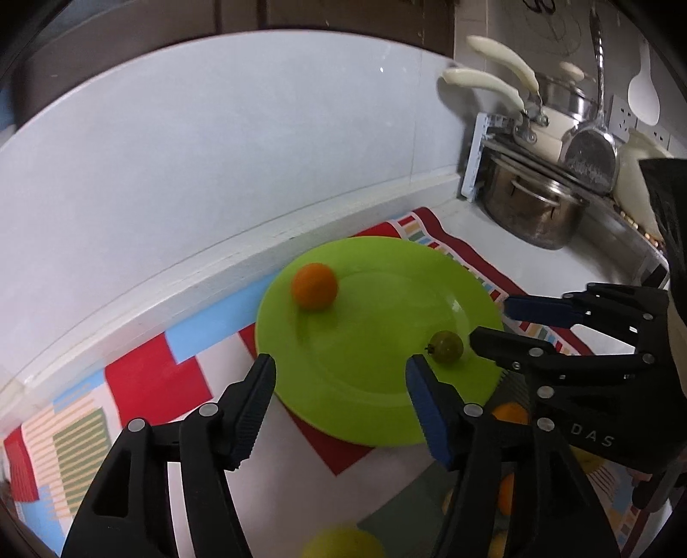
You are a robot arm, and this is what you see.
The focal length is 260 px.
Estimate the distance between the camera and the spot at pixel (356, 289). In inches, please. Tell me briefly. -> 10.2 inches or so.
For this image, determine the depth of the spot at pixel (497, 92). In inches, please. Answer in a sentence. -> The spot at pixel (497, 92) sits about 9.3 inches away.
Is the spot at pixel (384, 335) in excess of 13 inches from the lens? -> No
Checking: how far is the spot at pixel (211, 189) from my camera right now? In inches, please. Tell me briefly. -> Maybe 7.6 inches.
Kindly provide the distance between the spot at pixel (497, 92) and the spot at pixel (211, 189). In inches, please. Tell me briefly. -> Estimated: 14.8 inches.
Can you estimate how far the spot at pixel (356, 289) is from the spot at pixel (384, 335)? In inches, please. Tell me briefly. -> Straight line: 2.3 inches.
